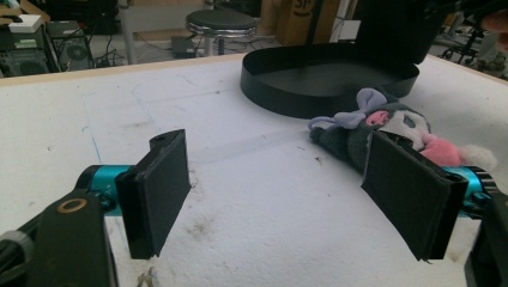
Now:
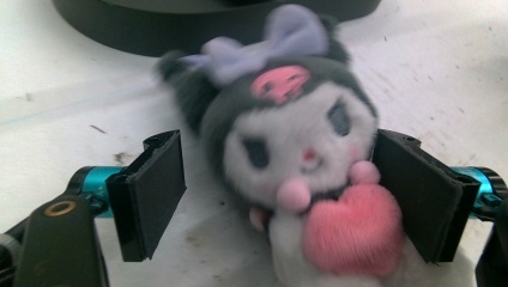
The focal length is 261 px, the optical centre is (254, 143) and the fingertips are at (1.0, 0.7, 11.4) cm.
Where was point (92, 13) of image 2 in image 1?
[270, 96]
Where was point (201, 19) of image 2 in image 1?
[334, 102]
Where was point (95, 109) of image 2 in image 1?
[294, 140]
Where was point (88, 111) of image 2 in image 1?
[291, 141]
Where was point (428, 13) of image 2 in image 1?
[443, 93]
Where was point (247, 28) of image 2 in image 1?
[352, 106]
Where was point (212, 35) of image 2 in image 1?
[337, 110]
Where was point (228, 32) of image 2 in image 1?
[343, 109]
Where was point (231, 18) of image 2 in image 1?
[345, 101]
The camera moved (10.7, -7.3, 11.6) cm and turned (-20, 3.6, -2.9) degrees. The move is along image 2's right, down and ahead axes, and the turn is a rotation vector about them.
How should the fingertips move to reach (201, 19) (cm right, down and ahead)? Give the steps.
Same point in image 1: (334, 102)
Lens distortion: small
With the camera's turn undone = (334, 102) rotated by (20, -3.6, 2.9) degrees = (330, 5)
Disparity in x = 330 - 201 = 129 px
Pixels from centre = 330 - 254 = 76 px
Depth = (focal length * move right - pixels from centre * move ahead) / disparity = (261 * 10.7 - 76 * 11.6) / 129 = (2792.7 - 881.6) / 129 = 1911.1 / 129 = 14.8 cm
Right of the camera = (x - centre x) * depth / focal length = (201 - 254) * 14.8 / 261 = -3.0 cm
Down from the camera = (y - centre y) * depth / focal length = (19 - 143) * 14.8 / 261 = -7.0 cm
From the fingertips = (right, down, depth) - fingertips = (-3.0, -7.0, 14.8) - (1.0, 0.7, 11.4) = (-4.0, -7.7, 3.4) cm
Is that point where the fingertips would close? no
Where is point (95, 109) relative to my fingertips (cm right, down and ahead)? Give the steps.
Same point in image 1: (294, 140)
Lens distortion: small
With the camera's turn undone = (294, 140) rotated by (20, -3.6, 2.9) degrees = (282, 47)
Disparity in x = 282 - 95 = 187 px
Pixels from centre = 282 - 254 = 28 px
Depth = (focal length * move right - pixels from centre * move ahead) / disparity = (261 * 10.7 - 28 * 11.6) / 187 = (2792.7 - 324.8) / 187 = 2467.9 / 187 = 13.2 cm
Right of the camera = (x - centre x) * depth / focal length = (95 - 254) * 13.2 / 261 = -8.0 cm
Down from the camera = (y - centre y) * depth / focal length = (109 - 143) * 13.2 / 261 = -1.7 cm
From the fingertips = (right, down, depth) - fingertips = (-8.0, -1.7, 13.2) - (1.0, 0.7, 11.4) = (-9.0, -2.4, 1.8) cm
Is that point where the fingertips would close? no
